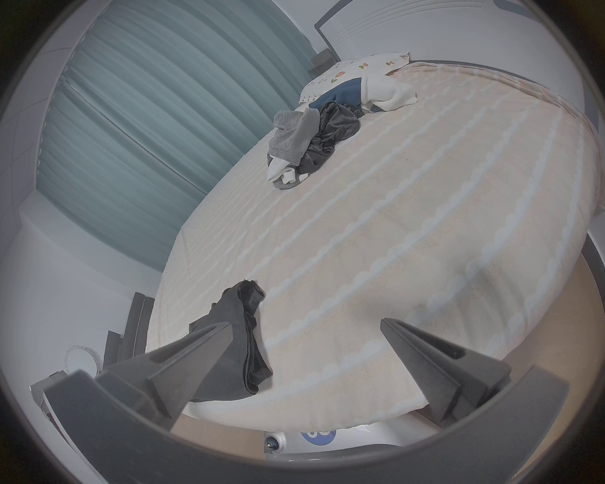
The distance from the camera to the point at x=174, y=316 comes out to 52 centimetres.
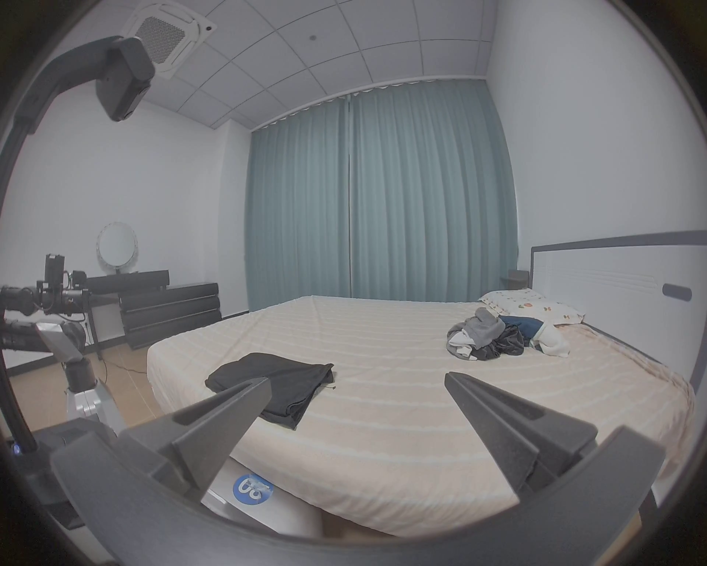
The distance from the camera to the point at x=452, y=319 comes out to 102 centimetres.
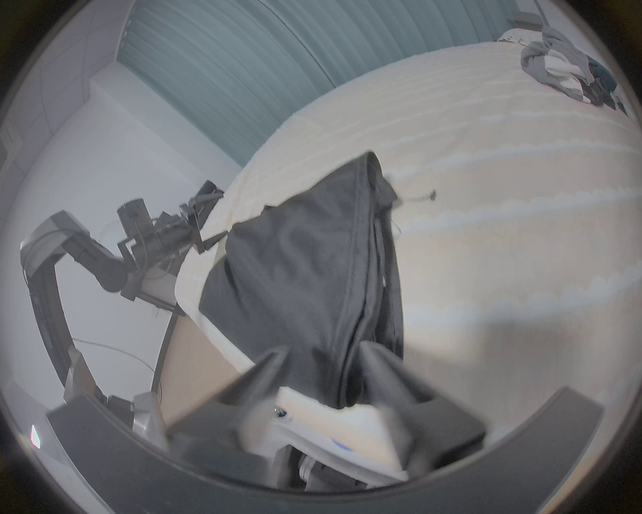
The distance from the camera to the point at x=332, y=125 comes out to 40 centimetres.
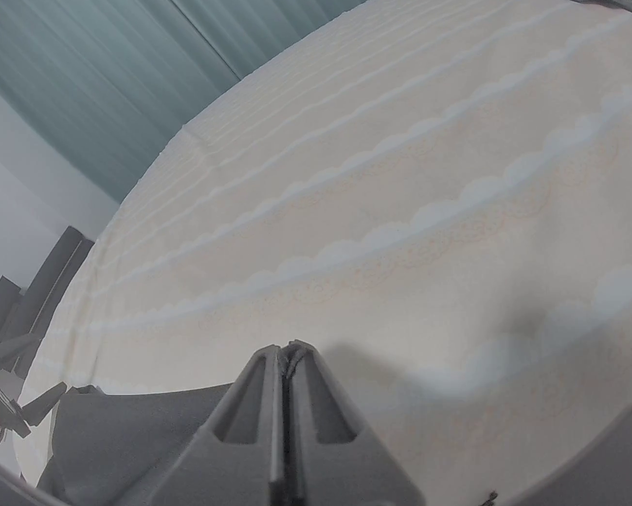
The distance from the camera to the point at x=420, y=230 comes out to 13 centimetres.
